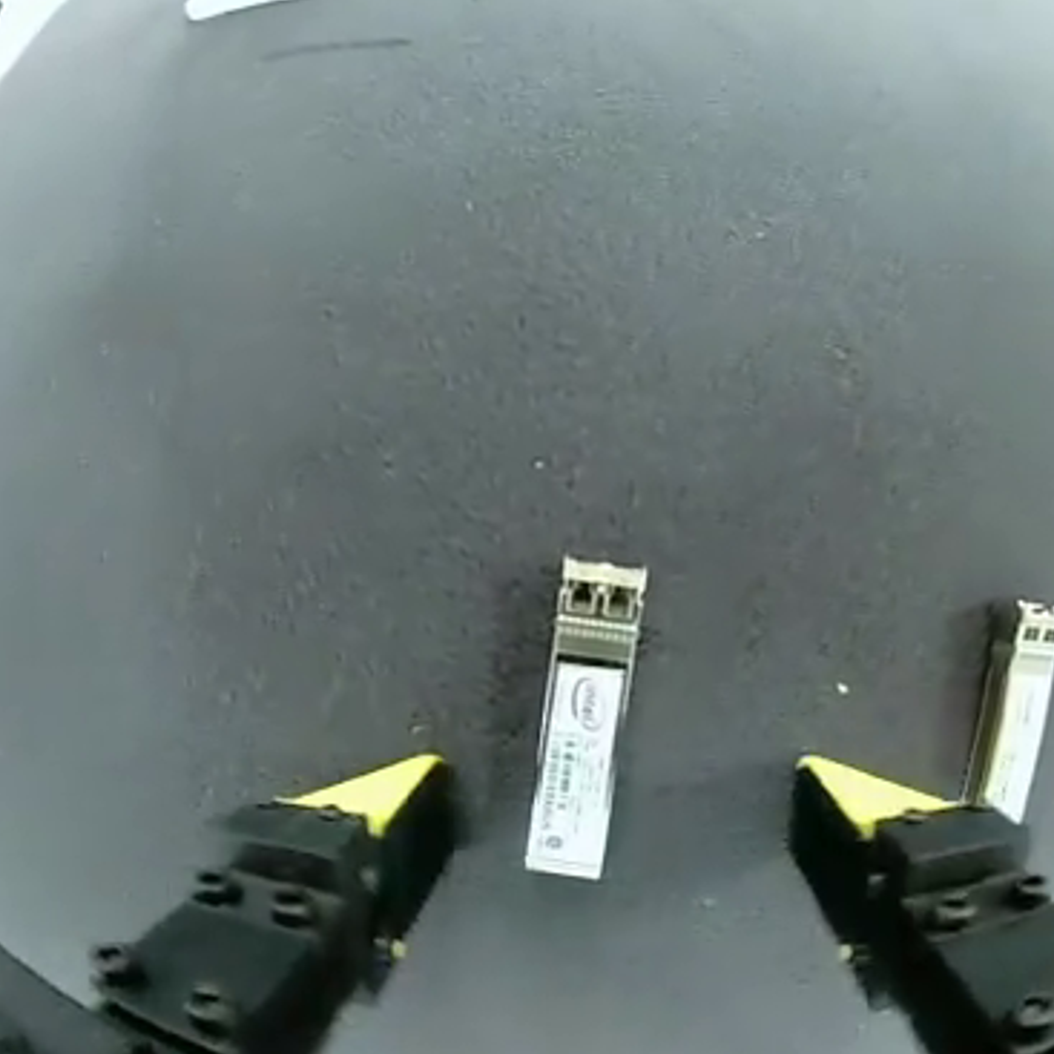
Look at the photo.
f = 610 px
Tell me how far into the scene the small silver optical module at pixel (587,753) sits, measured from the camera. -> 9.7 cm
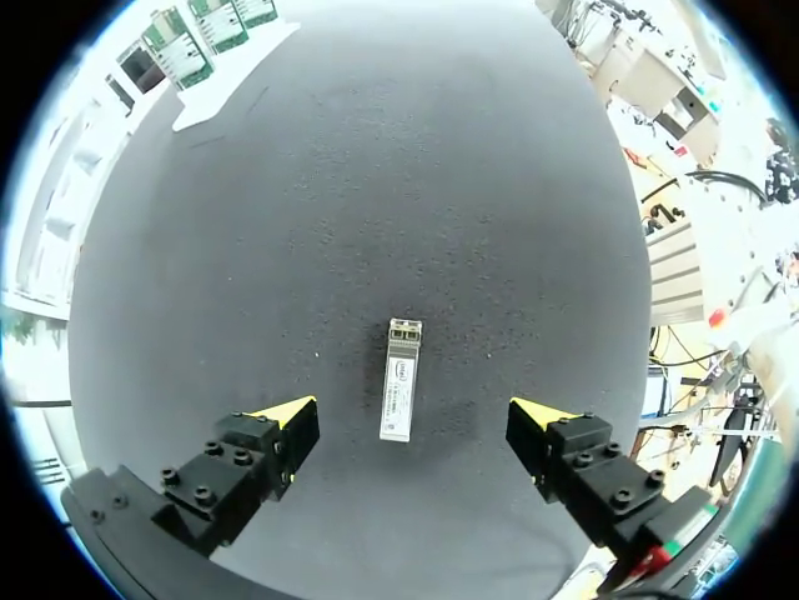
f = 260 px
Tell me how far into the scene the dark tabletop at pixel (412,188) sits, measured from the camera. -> 13.0 cm
